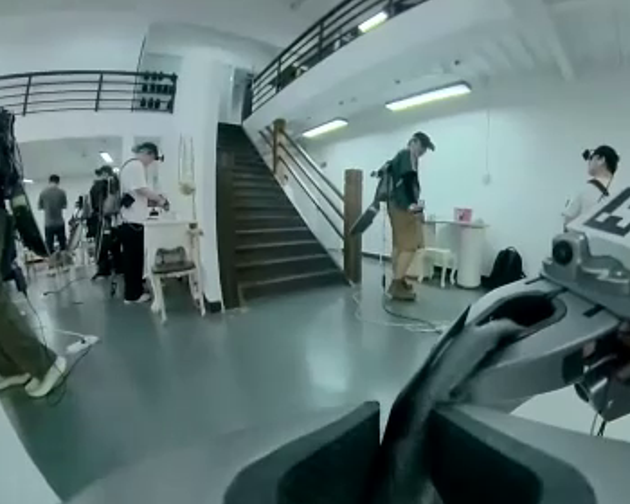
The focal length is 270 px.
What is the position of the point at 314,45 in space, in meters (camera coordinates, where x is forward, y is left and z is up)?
(3.614, 0.176, 3.029)

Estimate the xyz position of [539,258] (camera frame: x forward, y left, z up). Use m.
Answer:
(2.172, -2.279, -0.028)

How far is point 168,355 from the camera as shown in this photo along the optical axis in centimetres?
159.3

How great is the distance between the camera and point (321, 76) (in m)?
3.281

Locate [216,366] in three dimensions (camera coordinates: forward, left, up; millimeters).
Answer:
(1468, 567, -616)

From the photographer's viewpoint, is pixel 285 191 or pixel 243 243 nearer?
pixel 243 243

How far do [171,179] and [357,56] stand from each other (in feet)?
7.651

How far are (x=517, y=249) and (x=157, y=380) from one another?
3.264m

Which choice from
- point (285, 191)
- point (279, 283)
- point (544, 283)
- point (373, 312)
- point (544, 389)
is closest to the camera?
point (544, 389)

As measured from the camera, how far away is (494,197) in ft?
8.520

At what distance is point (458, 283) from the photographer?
107.99 inches

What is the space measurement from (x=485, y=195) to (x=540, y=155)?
0.775 m

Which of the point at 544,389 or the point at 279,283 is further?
the point at 279,283

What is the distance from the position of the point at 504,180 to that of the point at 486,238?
0.703m

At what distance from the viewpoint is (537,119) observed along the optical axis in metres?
2.098

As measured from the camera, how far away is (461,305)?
7.029 ft

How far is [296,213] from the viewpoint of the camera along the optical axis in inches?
150.33

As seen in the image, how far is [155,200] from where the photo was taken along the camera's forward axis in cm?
244.8

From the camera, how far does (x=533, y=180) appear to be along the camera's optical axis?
2.198 m

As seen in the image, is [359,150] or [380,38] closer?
[380,38]

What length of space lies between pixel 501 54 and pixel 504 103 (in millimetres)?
582

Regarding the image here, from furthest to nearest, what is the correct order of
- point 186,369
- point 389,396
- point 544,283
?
point 186,369
point 389,396
point 544,283

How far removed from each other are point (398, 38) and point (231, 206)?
217.5 centimetres
